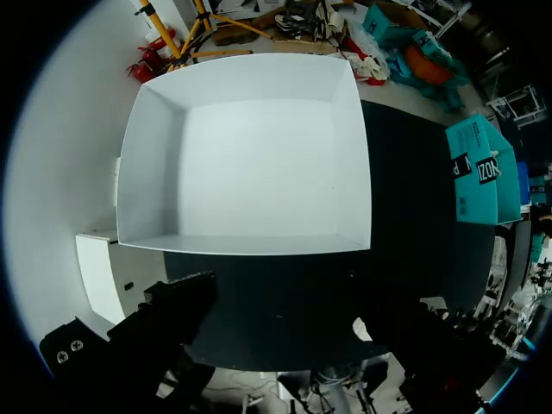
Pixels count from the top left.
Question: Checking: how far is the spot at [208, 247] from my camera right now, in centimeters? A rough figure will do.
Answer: 25 cm

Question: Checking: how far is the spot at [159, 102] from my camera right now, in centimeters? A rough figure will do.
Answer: 27 cm

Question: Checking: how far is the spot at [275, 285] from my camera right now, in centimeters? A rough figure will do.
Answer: 35 cm

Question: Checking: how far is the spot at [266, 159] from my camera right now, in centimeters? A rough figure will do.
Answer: 34 cm

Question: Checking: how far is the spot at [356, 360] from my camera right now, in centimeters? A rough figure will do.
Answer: 35 cm

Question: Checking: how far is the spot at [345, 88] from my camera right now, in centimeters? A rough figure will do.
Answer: 24 cm

